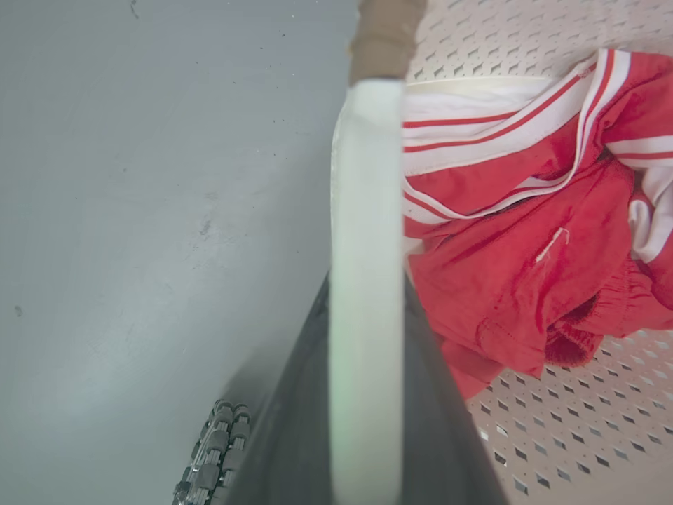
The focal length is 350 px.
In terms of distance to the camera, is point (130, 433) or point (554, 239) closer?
point (554, 239)

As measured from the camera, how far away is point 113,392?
34.3cm

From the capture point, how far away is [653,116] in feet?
0.554

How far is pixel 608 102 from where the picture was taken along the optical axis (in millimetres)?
183

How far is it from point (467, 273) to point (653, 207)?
122 mm

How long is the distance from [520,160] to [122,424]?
419 mm

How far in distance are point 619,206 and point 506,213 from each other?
0.070 meters

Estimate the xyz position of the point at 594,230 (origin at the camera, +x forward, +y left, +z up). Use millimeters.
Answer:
(194, -160, 14)

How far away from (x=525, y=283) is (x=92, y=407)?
15.60 inches

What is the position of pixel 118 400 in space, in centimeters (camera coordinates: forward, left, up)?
(34.5, 20.6, -14.1)

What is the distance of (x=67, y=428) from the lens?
0.344m

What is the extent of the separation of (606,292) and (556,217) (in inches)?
2.20

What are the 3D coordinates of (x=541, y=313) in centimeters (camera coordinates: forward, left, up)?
(19.6, -12.4, -3.8)

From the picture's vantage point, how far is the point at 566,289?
0.638ft

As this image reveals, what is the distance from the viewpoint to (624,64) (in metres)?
0.172

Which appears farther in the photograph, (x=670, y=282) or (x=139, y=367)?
(x=139, y=367)

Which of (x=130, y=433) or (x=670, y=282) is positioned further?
(x=130, y=433)

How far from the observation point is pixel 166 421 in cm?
34.9

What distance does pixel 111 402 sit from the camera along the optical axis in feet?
1.131

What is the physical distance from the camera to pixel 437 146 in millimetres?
211

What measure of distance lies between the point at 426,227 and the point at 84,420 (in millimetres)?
369
